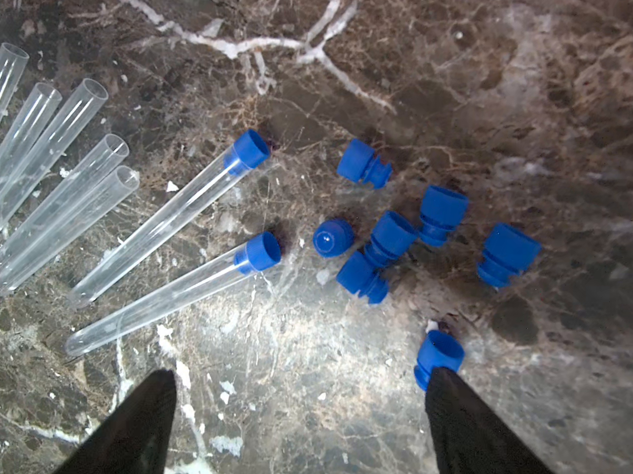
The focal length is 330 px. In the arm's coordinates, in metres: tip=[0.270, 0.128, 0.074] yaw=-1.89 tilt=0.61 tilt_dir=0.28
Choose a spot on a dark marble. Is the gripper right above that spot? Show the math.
Dark marble: at (597, 96)
Going straight down, the gripper lands at: (348, 316)
Offset right in the image: about 0.091 m
Offset up in the image: about 0.085 m
Image right, in the arm's axes = (cos(yaw), sin(yaw)) = (cos(-1.89), sin(-1.89)) = (-0.314, -0.949)
Image up, in the arm's axes = (-sin(yaw), cos(yaw)) = (0.949, -0.314)
Move = offset right * image right + offset up * image up = 0.091 * (-0.314, -0.949) + 0.085 * (0.949, -0.314) = (0.052, -0.113) m
Target = tip + move = (0.270, 0.128) + (0.052, -0.113) = (0.322, 0.015) m
Distance to move = sqrt(0.052^2 + (-0.113)^2) = 0.124 m
Lined up (within 0.02 m)? 0.124 >= 0.02, so no
